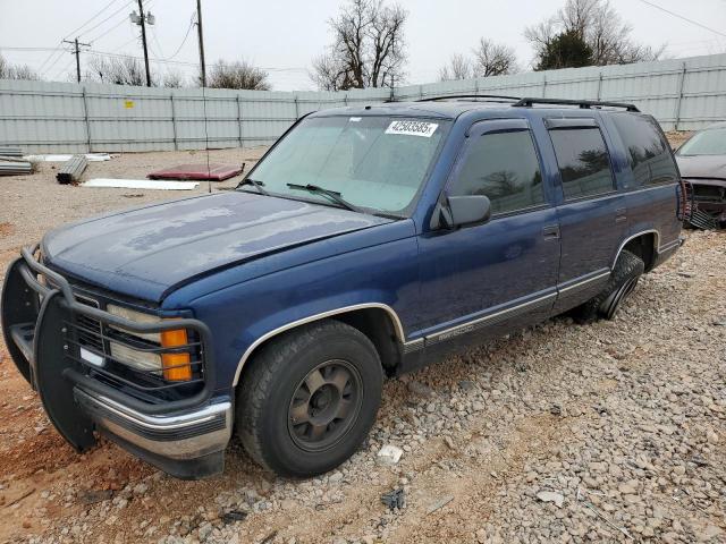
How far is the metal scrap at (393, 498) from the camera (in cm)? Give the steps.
Endpoints: (380, 498), (405, 498)
Physical size ≈ 12.2 cm
Apparent size = 405 - 380 = 25 px
Focal length ≈ 570 px
Depth = focal length × physical size / apparent size = 570 × 12.2 / 25 = 278.2 cm
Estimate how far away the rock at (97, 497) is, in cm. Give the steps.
Endpoints: (77, 497), (112, 496)
Physical size ≈ 17.4 cm
Apparent size = √((112 - 77)² + (497 - 496)²) = 35 px
Depth = focal length × physical size / apparent size = 570 × 17.4 / 35 = 283.4 cm
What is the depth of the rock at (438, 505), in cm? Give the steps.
Endpoints: (426, 511), (453, 496)
Physical size ≈ 15.4 cm
Apparent size = √((453 - 426)² + (511 - 496)²) = 31 px
Depth = focal length × physical size / apparent size = 570 × 15.4 / 31 = 283.2 cm
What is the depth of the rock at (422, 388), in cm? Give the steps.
Endpoints: (407, 382), (434, 396)
Physical size ≈ 21.2 cm
Apparent size = √((434 - 407)² + (396 - 382)²) = 30 px
Depth = focal length × physical size / apparent size = 570 × 21.2 / 30 = 402.8 cm
